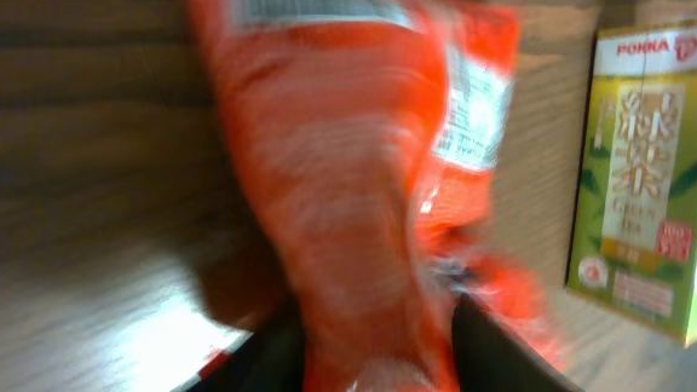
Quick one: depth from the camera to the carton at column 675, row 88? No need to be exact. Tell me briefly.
The carton is at a depth of 6 inches.

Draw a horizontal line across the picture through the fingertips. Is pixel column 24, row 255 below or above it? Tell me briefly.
Pixel column 24, row 255 appears above the fingertips in the picture.

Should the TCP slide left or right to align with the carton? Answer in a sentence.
Horizontally, the carton is offset from the gripper to the right.

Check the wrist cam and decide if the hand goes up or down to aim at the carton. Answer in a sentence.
In the wrist camera frame, the gripper points at the carton by going up.

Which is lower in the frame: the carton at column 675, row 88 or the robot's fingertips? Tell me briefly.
In the frame, the robot's fingertips appear lower than the carton at column 675, row 88.

